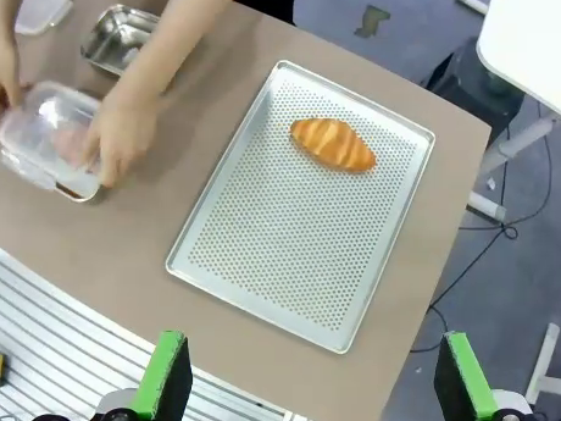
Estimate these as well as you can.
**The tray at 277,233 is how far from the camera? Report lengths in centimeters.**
roughly 68.4 cm

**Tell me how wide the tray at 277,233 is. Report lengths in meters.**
roughly 0.308 m

